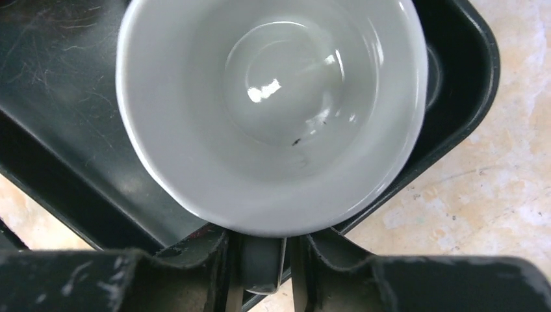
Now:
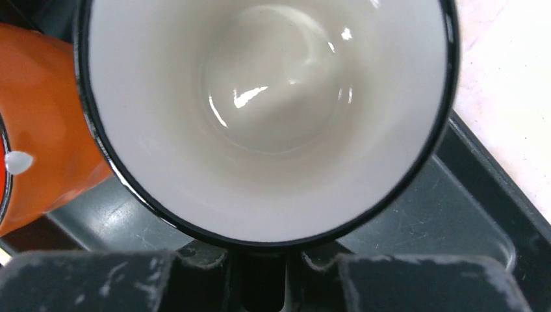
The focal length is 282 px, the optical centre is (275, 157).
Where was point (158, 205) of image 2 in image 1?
moved
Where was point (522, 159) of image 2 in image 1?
out of view
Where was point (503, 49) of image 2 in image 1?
out of view
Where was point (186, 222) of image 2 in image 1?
moved
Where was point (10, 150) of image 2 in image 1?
out of view
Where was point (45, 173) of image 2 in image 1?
out of view
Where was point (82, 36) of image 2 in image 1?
moved
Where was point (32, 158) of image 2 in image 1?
out of view
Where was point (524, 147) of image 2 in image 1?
out of view
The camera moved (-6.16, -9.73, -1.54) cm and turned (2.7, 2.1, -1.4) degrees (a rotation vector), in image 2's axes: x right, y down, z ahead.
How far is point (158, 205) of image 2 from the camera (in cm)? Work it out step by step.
Same point in image 1: it moved, so can't triangulate
Depth by eye ≈ 7.5 cm
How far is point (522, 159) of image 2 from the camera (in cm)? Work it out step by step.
Same point in image 1: out of view, so can't triangulate
Depth by eye ≈ 16.0 cm
